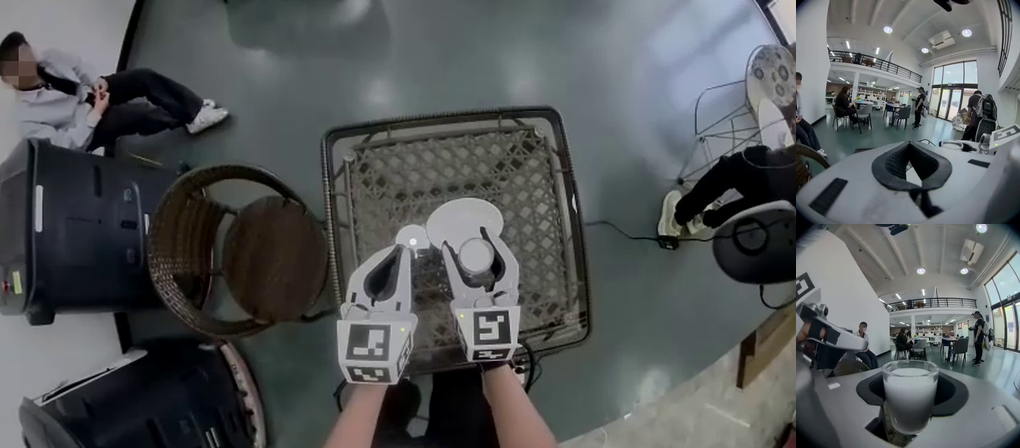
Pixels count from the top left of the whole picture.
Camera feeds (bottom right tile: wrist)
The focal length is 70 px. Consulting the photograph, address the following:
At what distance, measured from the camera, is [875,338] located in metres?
2.218

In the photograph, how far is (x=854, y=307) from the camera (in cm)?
139.2

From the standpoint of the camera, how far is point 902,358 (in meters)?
2.380

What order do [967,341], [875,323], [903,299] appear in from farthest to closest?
[903,299]
[875,323]
[967,341]

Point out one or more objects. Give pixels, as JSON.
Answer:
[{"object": "frosted cup", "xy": [910, 399]}]

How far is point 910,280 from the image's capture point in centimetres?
412.6

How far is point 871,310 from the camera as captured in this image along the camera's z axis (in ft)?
6.665

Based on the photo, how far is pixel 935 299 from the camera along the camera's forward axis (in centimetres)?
443.0

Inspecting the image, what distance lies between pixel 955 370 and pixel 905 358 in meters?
1.699

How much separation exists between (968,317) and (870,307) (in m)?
6.873

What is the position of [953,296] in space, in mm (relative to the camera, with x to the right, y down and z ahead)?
(3275, -2922, 3736)

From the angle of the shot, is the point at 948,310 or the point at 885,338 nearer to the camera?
the point at 885,338

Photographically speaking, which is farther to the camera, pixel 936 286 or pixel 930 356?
pixel 936 286

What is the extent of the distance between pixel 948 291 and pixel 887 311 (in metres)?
4.577

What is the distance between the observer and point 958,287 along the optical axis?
11.391ft

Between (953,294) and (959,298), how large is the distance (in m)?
0.600

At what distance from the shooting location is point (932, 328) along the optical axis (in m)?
4.426

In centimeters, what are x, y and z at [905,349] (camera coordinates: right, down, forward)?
(-6.5, 42.3, 206.1)
